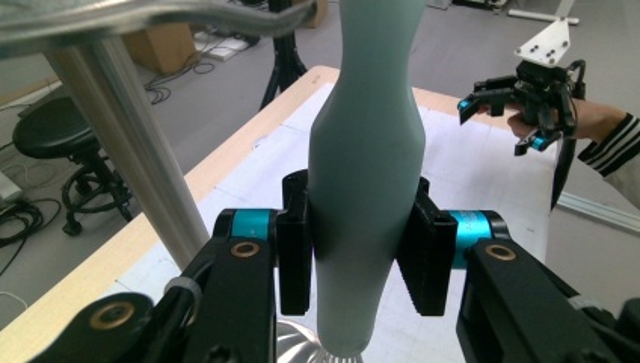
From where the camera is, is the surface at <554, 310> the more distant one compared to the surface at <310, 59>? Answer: No.
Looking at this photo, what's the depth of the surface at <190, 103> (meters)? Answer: 1.9 meters.
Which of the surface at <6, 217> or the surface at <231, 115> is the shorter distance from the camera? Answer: The surface at <6, 217>.
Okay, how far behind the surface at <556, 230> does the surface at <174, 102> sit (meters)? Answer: 0.7 meters.
